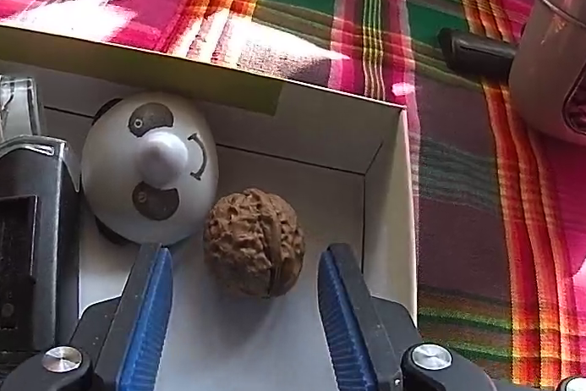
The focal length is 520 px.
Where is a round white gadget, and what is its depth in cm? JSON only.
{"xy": [151, 169], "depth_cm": 14.2}
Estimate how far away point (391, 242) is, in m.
0.134
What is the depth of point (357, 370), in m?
0.078
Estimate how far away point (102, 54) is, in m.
0.154
